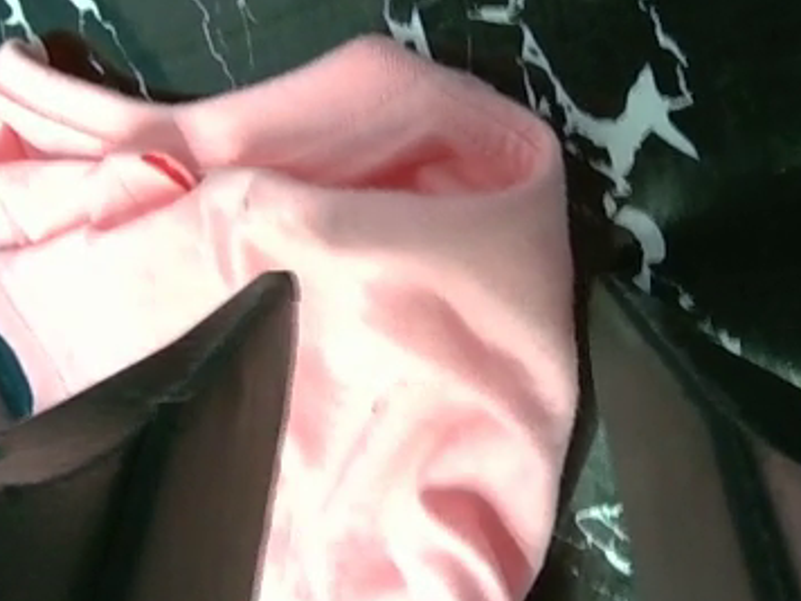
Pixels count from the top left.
Do we move right or left to line up with the pink cloth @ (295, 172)?
left

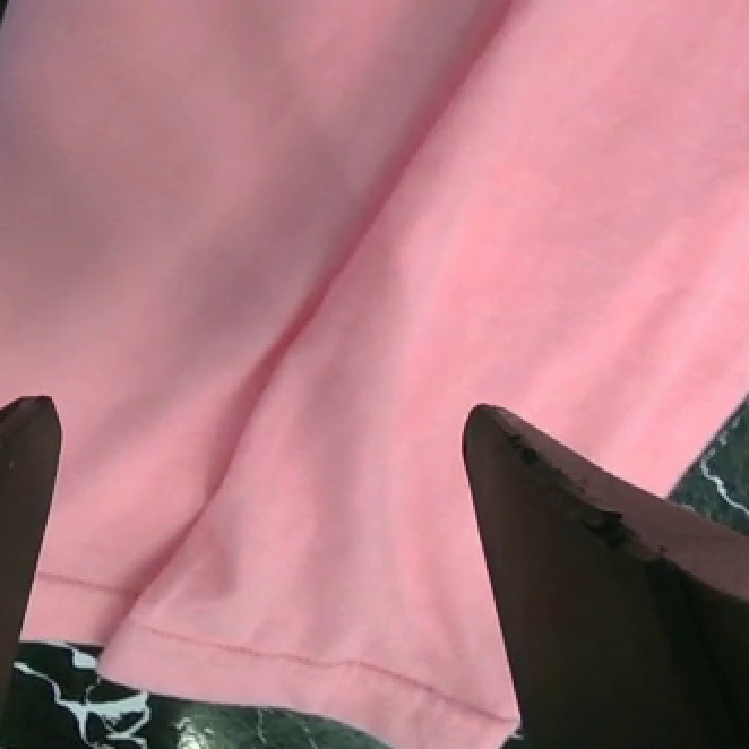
Do we move right or left to line up with the pink cloth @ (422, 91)?
right

